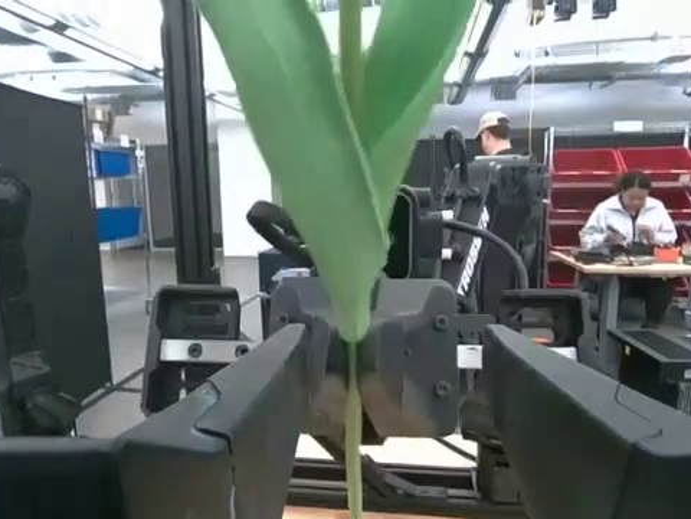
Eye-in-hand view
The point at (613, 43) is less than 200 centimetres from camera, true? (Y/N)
N
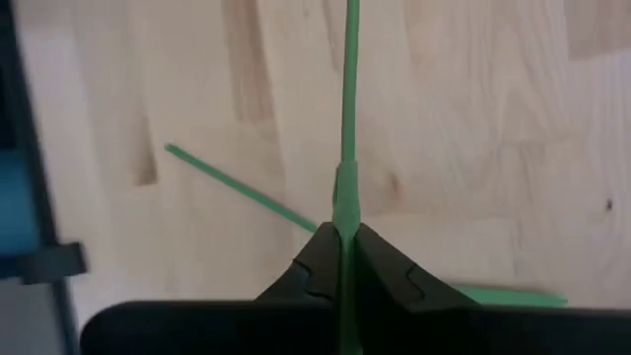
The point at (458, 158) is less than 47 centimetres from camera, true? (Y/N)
Y
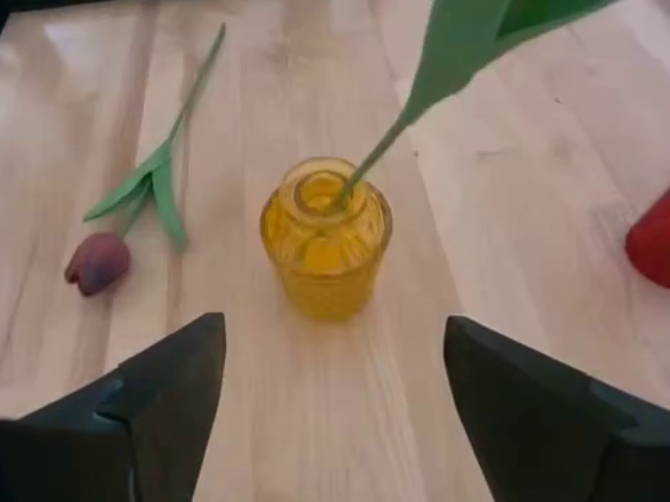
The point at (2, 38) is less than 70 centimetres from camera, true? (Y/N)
Y
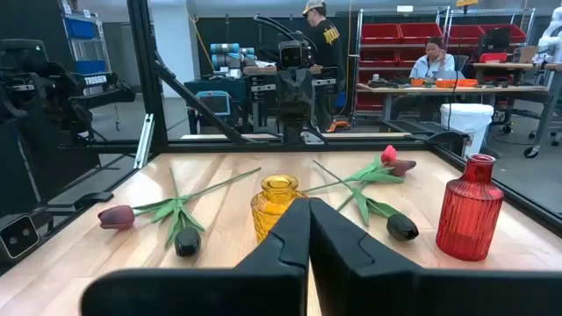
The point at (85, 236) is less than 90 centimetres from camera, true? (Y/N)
Y
